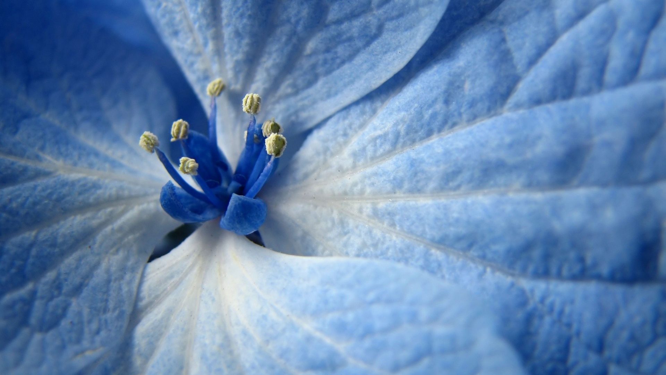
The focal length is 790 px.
I'd like the distance from the camera to the blue petal at (x=301, y=316).
A) 3.0 cm B) 1.6 cm C) 0.9 cm
A)
Tell me the distance between the blue petal at (x=301, y=316) and the flower core at (x=218, y=170).
0.9 cm
What's the camera depth reading for the stamen at (x=214, y=142)?
A) 3.6 cm B) 7.1 cm
A)
Give me the depth of the spot at pixel (x=652, y=216).
A) 4.9 cm B) 1.6 cm C) 0.9 cm D) 2.8 cm
D)
what is distance of the flower core at (x=218, y=170) to the camera
A) 7.6 cm B) 3.6 cm C) 16.0 cm D) 1.7 cm
B)
Distance of the spot at pixel (x=36, y=297) from the lens?
A) 1.7 cm B) 3.1 cm C) 5.6 cm
B)
Estimate depth: the spot at pixel (x=506, y=272).
A) 0.8 cm B) 2.9 cm C) 1.2 cm D) 1.9 cm
B)
